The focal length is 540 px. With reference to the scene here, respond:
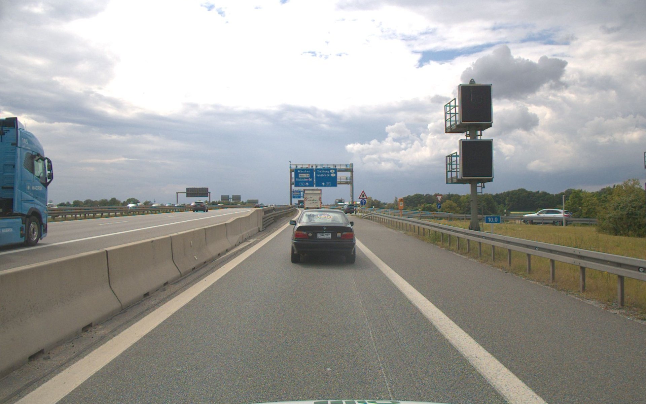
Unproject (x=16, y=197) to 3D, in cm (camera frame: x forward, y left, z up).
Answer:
(1686, 967, 5)

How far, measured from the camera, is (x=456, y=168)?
23725 millimetres

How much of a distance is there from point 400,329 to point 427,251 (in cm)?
1144

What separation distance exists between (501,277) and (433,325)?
5.55 meters

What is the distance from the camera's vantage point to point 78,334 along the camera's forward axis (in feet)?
20.1

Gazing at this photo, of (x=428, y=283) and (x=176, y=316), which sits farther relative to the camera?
(x=428, y=283)

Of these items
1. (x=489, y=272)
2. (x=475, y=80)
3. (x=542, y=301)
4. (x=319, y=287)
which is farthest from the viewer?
(x=475, y=80)

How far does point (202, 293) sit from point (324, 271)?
3638 mm

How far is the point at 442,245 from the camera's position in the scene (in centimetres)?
2128

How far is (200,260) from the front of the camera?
42.5 feet

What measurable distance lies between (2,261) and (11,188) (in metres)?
3.51

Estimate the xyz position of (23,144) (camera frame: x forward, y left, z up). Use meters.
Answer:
(17.47, 9.81, 1.67)

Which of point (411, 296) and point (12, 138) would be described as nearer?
point (411, 296)

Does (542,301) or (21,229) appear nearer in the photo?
(542,301)

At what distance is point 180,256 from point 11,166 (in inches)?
332

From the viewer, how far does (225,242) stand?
1746 cm

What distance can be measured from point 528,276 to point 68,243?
1576 cm

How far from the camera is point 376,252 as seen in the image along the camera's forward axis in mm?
17249

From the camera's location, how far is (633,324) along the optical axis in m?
7.14

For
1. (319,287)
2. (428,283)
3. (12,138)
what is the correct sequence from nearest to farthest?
1. (319,287)
2. (428,283)
3. (12,138)

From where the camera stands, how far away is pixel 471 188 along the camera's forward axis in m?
23.5

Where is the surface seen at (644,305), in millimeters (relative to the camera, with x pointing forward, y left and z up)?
(8696, -5056, -1629)

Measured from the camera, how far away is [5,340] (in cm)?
488
